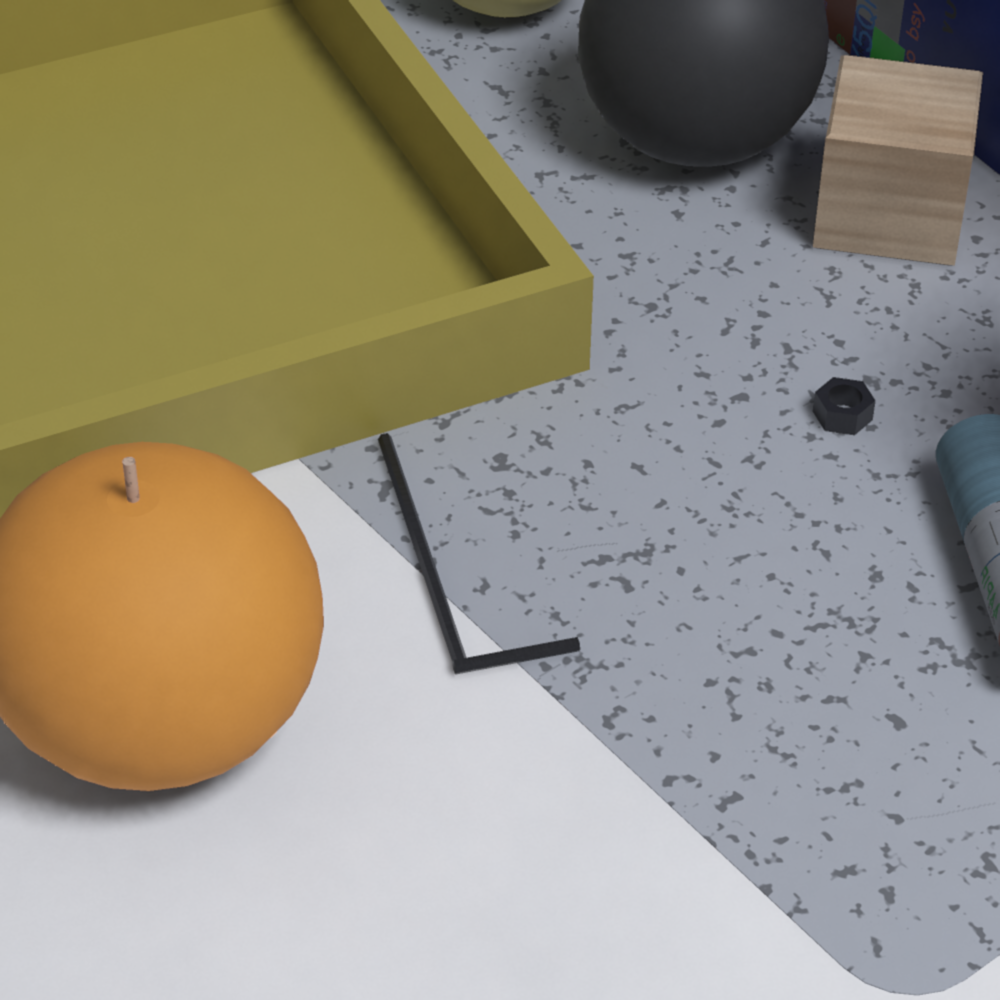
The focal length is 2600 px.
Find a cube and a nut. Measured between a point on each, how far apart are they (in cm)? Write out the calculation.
Cube: at (897, 160), depth ~ 65.9 cm
Nut: at (843, 396), depth ~ 63.8 cm
Gap across the image ~ 6.3 cm
Depth gap = 65.9 - 63.8 = 2.1 cm
Distance = sqrt(gap across the image**2 + depth gap**2) = sqrt(6.3**2 + 2.1**2) = 6.6 cm
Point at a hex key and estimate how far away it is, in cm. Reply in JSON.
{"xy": [439, 593], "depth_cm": 58.9}
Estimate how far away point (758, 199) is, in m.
0.700
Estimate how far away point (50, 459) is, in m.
0.590
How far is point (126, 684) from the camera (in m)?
0.507
